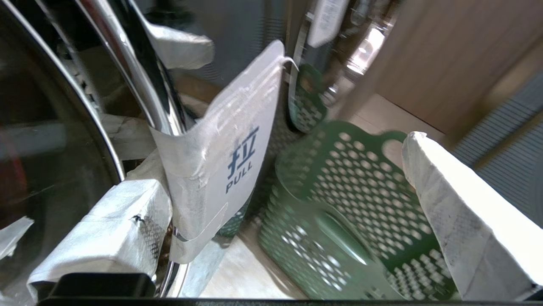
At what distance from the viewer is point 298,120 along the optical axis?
480 mm

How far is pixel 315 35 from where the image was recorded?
1.078 ft

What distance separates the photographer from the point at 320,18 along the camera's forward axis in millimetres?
315

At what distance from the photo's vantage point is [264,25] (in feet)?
0.93

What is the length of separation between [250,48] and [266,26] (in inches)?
1.06

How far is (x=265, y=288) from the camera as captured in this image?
64.8cm

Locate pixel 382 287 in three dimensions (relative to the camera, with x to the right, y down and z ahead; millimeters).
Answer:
(167, 195, 409)

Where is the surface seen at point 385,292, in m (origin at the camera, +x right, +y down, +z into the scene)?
(0.172, 0.201, 0.407)

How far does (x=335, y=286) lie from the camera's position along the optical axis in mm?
499

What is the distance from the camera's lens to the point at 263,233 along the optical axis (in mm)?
593

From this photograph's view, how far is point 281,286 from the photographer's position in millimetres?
658

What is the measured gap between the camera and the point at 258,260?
67.8 cm

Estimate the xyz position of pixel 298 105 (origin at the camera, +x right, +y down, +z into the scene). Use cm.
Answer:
(4.4, -7.9, 43.5)
